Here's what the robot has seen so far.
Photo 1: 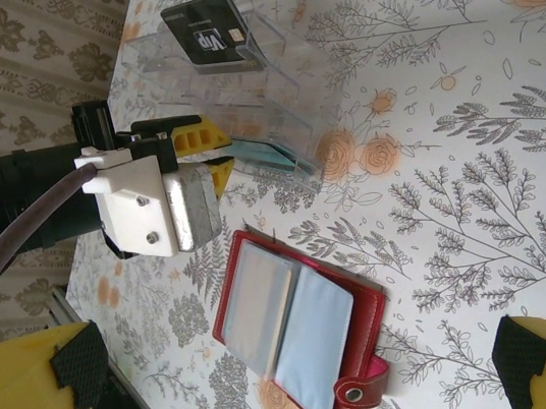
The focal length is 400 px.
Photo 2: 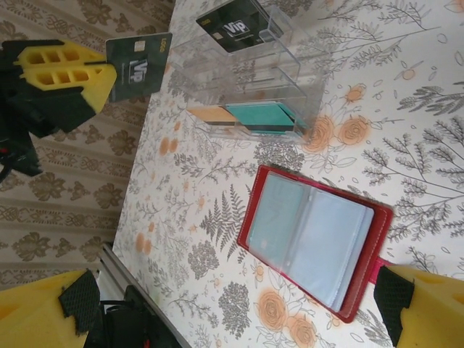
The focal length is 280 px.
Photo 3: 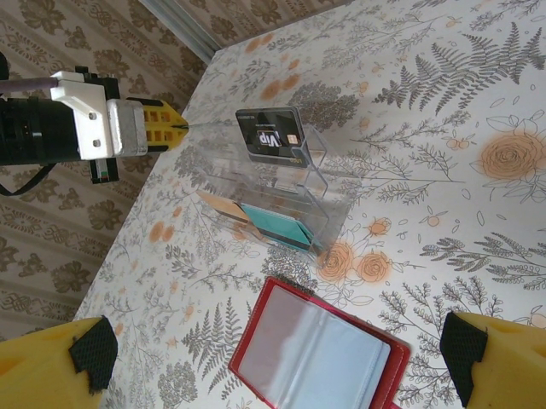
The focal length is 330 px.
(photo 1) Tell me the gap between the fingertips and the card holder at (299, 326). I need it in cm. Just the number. 21.2
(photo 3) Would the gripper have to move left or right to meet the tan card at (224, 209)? left
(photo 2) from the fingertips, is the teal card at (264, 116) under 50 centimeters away Yes.
